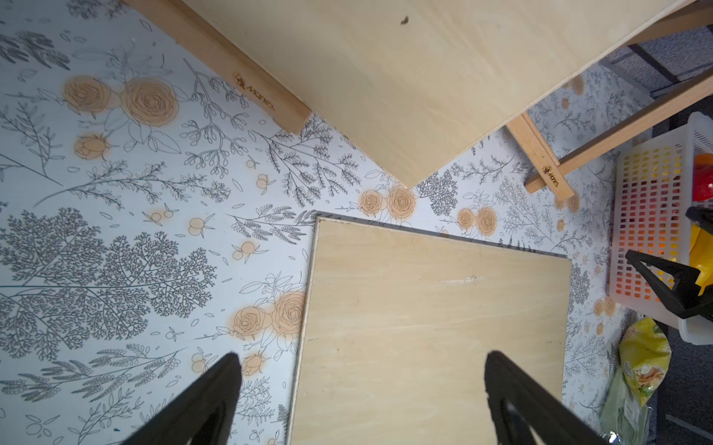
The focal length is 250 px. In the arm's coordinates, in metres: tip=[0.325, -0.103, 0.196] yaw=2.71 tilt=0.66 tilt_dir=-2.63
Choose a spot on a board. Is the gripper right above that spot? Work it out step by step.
Board: pixel (417, 302)
Going straight down, the gripper lands at: (289, 281)
Offset right in the picture ≈ 0.157 m
Offset up in the picture ≈ -0.035 m
Picture right, in the arm's axes = (cos(yaw), sin(yaw)) = (cos(2.71), sin(2.71)) = (-0.908, 0.418)
Picture up, in the arm's axes = (-sin(yaw), cos(yaw)) = (-0.418, -0.908)
Move = offset right × picture right + offset up × picture up = 0.157 × (-0.908, 0.418) + (-0.035) × (-0.418, -0.908) = (-0.128, 0.097) m
Goal = tip + move = (0.325, -0.103) + (-0.128, 0.097) = (0.197, -0.006) m
Length of the move = √((-0.128)² + 0.097²) = 0.161 m
Lined up (within 0.02 m)? 0.161 ≥ 0.02, so no
